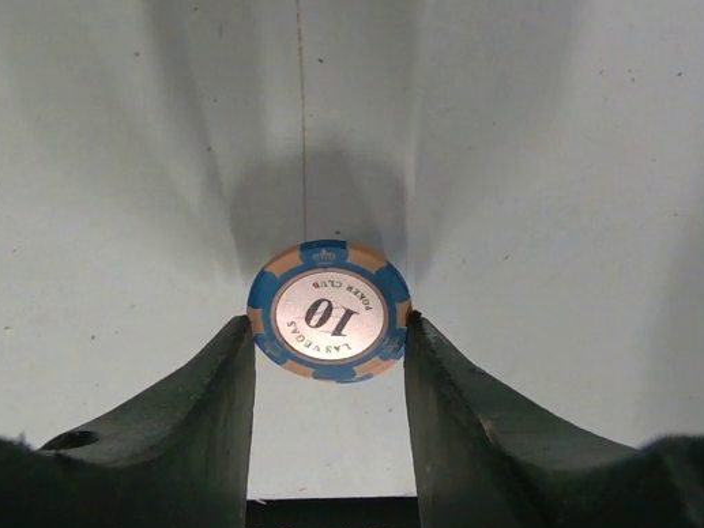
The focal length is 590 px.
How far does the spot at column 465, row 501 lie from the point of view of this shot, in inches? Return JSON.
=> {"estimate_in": 3.0}
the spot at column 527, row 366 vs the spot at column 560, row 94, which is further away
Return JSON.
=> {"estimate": "spot at column 527, row 366"}
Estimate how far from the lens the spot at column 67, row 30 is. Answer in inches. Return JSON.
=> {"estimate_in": 4.8}
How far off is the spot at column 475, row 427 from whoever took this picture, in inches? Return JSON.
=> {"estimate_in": 3.2}
